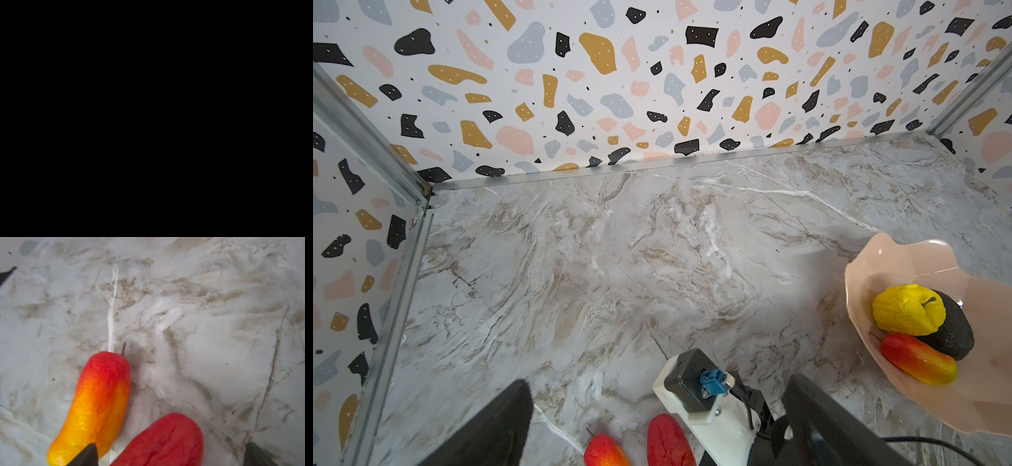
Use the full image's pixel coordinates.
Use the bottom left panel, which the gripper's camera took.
Q1. lateral delta fingertips to the strawberry at <156, 464>
A1. 0.7 centimetres to the left

